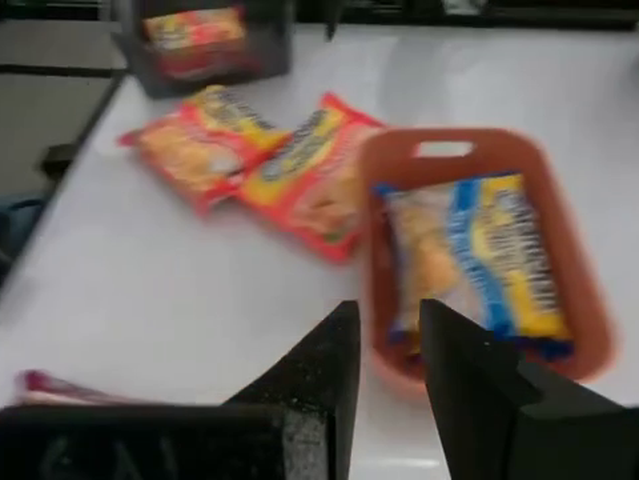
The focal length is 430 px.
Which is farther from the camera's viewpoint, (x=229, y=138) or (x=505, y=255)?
(x=229, y=138)

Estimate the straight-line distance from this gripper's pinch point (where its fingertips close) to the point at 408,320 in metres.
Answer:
0.157

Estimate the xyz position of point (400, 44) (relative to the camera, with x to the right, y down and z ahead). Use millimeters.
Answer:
(103, -248, 542)

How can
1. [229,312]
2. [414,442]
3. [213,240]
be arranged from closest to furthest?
[414,442] < [229,312] < [213,240]

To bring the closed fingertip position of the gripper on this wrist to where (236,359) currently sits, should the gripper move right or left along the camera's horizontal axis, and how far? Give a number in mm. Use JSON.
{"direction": "left", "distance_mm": 77}

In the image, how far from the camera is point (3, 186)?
1.485 metres

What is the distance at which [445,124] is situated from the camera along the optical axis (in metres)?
0.451

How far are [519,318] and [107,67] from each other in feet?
7.048

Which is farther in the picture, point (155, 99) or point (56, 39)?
point (56, 39)

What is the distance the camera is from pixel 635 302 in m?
0.321

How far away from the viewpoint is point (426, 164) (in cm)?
36.0

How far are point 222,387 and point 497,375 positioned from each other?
268 mm

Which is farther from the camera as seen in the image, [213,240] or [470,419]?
[213,240]

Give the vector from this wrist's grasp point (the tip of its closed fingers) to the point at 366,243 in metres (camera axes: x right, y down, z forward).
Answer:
(0.016, -0.017, 0.195)

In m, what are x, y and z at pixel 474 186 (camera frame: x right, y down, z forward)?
(0.113, -0.039, 0.306)

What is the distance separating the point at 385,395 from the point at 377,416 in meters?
0.015

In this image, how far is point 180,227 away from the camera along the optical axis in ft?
1.265

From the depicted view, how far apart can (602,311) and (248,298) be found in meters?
0.243

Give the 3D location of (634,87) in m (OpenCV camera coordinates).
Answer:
(0.364, -0.177, 0.472)

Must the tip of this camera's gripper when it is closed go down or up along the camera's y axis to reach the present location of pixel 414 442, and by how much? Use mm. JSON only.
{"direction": "down", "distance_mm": 112}

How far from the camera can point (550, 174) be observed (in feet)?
0.979

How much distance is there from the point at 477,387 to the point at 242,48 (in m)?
0.476

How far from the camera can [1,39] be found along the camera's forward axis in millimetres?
2103

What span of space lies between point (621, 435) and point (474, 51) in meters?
0.575

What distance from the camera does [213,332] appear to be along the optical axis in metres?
0.326

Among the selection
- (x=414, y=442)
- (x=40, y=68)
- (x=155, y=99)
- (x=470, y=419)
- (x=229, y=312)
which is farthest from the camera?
(x=40, y=68)

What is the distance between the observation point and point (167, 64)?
0.461 m
